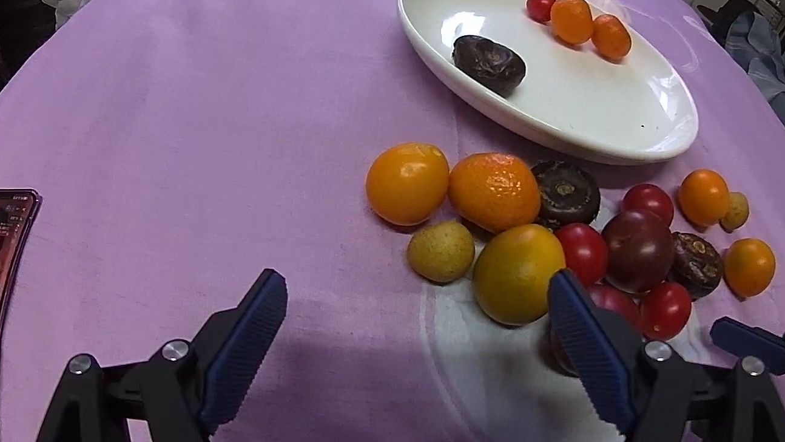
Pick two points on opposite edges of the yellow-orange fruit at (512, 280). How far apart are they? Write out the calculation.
Actual size ≈ 4.2 cm
Endpoints: (495, 322), (536, 224)
Size in pixels = √((536 - 495)² + (322 - 224)²) = 106 px
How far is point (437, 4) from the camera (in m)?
0.289
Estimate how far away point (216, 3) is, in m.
0.278
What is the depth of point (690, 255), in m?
0.158
